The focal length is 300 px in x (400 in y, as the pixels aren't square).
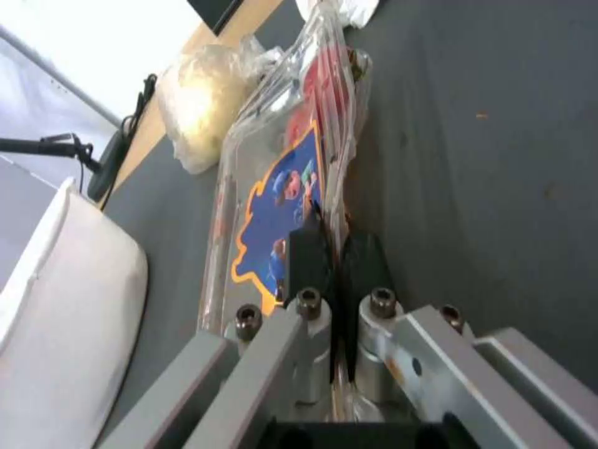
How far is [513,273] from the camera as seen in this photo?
0.344 ft

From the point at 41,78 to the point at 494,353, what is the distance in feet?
3.341

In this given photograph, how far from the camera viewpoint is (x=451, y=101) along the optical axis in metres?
0.144

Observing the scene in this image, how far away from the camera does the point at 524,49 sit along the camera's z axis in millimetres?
127

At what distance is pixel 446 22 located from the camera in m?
0.163

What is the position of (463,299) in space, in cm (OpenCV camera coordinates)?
(6.1, 2.1, 11.3)

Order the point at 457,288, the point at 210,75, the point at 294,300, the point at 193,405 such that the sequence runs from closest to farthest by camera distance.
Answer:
1. the point at 193,405
2. the point at 294,300
3. the point at 457,288
4. the point at 210,75

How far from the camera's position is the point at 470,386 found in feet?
0.207

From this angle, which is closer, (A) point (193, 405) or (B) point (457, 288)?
(A) point (193, 405)

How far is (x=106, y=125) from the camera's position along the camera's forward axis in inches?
33.69

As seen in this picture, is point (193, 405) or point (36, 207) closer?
point (193, 405)

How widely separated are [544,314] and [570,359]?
0.011 m

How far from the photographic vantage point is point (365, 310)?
94mm

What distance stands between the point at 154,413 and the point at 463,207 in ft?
0.396

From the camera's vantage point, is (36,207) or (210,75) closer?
(210,75)

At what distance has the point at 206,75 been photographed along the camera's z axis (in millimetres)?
283

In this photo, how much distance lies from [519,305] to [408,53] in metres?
0.121

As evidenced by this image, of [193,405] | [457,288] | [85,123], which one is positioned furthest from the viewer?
[85,123]

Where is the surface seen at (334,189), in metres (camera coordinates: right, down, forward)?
(0.015, -0.012, 0.135)

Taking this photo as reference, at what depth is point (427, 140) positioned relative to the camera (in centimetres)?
14.8

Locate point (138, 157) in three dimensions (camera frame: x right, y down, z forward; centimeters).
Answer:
(-32.2, -10.0, 60.1)

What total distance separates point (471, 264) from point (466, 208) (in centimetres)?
1.8

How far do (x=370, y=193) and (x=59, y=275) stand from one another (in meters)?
0.238
